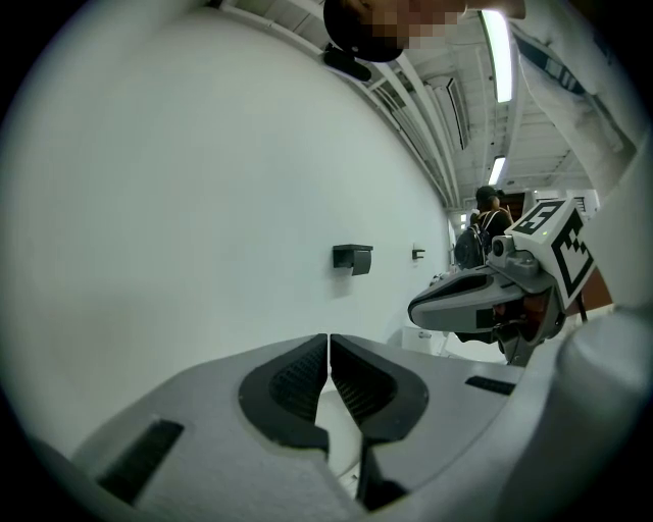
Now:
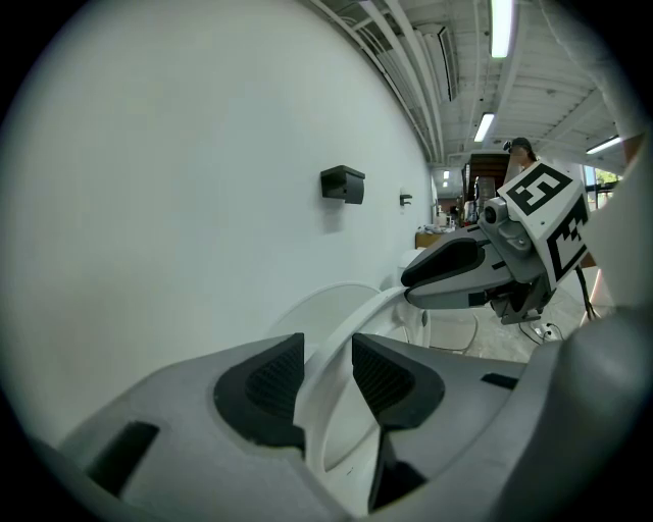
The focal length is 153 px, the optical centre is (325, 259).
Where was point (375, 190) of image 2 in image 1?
[386, 251]
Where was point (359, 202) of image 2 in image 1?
[366, 272]
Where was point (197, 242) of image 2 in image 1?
[227, 309]
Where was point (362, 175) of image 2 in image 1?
[370, 248]
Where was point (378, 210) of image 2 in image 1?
[388, 270]
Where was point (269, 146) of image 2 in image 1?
[290, 229]
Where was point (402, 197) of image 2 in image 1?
[415, 251]
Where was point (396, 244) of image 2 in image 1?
[407, 298]
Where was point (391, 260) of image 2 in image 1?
[400, 315]
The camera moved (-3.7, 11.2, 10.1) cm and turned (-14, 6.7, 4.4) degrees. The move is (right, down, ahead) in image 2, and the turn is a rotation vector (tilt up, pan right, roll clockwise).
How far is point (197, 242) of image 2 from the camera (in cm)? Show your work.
Match in image 1: (227, 309)
Lens distortion: too large to triangulate
Depth by eye ≈ 28.4 cm
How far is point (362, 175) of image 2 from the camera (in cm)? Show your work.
Match in image 1: (370, 248)
Lens distortion: too large to triangulate
Depth by eye ≈ 58.2 cm
